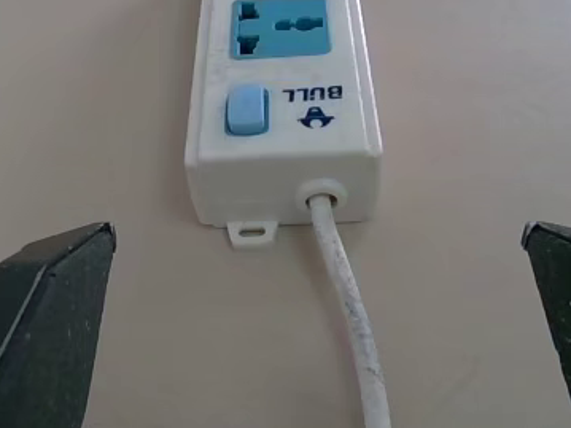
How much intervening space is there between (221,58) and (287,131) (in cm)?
3.9

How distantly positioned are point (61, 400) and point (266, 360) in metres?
0.101

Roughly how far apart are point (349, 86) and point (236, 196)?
0.047m

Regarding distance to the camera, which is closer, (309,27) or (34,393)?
(34,393)

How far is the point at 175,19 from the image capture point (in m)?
0.277

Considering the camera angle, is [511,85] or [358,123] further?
[511,85]

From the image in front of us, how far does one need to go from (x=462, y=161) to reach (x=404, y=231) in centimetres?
3.7

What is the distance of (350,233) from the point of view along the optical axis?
20.0 centimetres

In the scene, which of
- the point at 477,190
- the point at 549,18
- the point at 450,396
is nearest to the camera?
the point at 450,396

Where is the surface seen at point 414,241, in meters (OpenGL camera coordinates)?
(0.040, -0.008, -0.198)

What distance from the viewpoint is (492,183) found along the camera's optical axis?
21.1 centimetres

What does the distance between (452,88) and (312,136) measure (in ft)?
0.287

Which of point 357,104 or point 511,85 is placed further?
point 511,85

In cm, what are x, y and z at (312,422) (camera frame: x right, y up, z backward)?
(0.7, -5.3, -16.0)

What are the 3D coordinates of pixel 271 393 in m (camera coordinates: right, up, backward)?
(-0.004, -0.047, -0.166)

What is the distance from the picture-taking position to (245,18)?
0.218 m

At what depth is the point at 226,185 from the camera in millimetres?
182

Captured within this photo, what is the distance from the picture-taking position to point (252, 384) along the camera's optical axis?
16.9 cm

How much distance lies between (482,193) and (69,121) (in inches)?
6.16

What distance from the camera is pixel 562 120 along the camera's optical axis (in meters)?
0.227

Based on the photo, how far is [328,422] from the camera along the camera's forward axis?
0.159m

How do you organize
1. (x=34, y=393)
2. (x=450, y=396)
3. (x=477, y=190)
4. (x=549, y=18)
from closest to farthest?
1. (x=34, y=393)
2. (x=450, y=396)
3. (x=477, y=190)
4. (x=549, y=18)

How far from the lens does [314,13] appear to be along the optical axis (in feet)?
0.684
